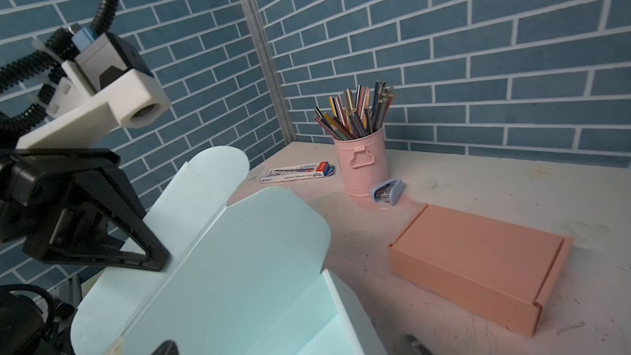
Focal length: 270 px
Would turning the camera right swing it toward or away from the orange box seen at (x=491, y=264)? toward
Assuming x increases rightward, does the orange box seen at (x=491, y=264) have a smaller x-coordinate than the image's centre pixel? no
